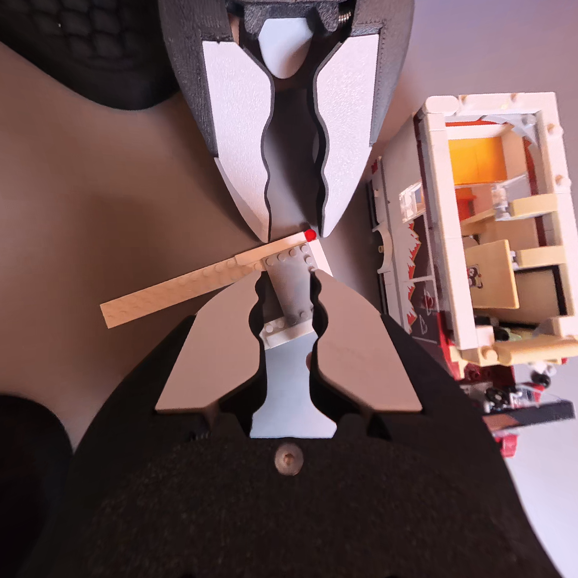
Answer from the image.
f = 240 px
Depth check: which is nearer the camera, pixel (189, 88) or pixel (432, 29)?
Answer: pixel (189, 88)
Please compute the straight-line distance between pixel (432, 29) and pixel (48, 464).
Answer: 38.7 centimetres
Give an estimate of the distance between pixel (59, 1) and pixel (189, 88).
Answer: 13.3 centimetres
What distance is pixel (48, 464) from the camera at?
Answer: 13.5 centimetres
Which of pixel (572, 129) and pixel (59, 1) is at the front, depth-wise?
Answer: pixel (59, 1)
